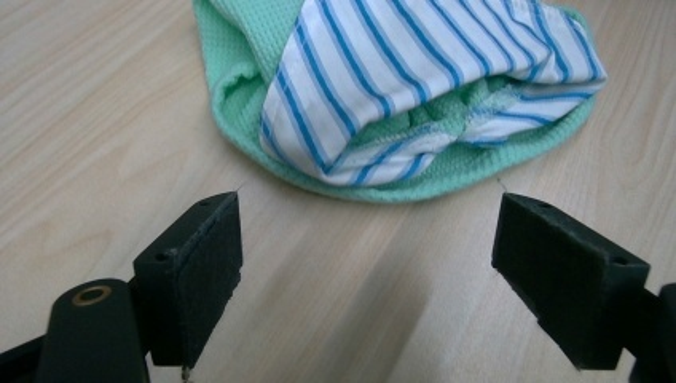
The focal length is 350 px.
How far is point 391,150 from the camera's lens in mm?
129

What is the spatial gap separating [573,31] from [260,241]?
0.16 meters

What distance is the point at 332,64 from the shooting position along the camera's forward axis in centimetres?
12.5

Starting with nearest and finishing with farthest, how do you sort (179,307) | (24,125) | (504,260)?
(179,307), (504,260), (24,125)

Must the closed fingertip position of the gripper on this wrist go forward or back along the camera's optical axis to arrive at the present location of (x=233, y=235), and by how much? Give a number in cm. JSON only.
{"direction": "back", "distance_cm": 2.4}

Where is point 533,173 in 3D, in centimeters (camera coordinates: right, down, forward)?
(8.6, -0.8, 15.1)

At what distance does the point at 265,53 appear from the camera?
0.433 ft

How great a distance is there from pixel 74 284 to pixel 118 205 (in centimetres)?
3.1

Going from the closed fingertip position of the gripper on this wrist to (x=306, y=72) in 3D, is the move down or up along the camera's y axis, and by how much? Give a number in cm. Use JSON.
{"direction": "up", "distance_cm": 5.0}

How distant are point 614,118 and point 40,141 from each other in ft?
0.84

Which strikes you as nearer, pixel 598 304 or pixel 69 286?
pixel 598 304

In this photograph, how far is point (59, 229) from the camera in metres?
0.13

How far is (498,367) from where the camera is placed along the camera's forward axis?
121 mm

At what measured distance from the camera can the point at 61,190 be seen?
134mm

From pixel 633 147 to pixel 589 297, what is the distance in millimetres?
135

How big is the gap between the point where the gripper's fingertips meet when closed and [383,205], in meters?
0.03

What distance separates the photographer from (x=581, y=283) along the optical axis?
0.223ft

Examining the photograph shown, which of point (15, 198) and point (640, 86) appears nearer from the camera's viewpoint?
point (15, 198)

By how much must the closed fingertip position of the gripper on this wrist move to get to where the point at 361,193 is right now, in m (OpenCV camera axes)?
(-0.001, -0.007, 0.020)

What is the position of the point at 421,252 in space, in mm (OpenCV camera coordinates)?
(32, 24, 135)

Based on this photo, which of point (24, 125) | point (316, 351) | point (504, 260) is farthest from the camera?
point (24, 125)

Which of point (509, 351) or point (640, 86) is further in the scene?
point (640, 86)

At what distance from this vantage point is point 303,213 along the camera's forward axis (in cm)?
13.8

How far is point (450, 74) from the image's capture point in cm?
12.5

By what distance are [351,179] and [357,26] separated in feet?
0.19

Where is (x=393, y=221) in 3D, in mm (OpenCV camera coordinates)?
(22, 12, 139)
